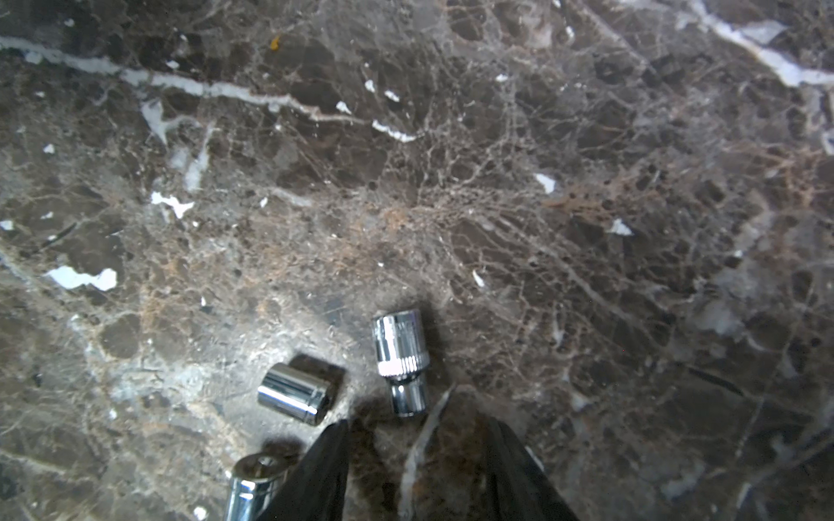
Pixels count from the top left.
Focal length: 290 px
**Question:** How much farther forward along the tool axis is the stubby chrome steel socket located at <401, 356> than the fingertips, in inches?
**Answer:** 0.3 inches ahead.

